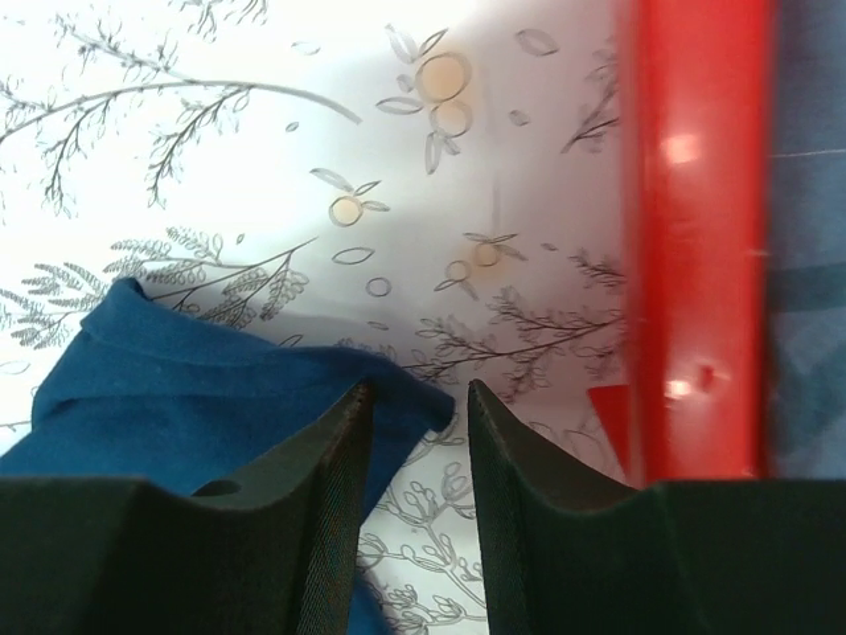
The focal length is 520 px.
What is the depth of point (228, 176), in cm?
14.0
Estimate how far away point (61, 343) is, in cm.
15.9
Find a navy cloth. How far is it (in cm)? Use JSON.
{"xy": [163, 396], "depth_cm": 14.8}
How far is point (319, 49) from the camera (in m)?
0.13
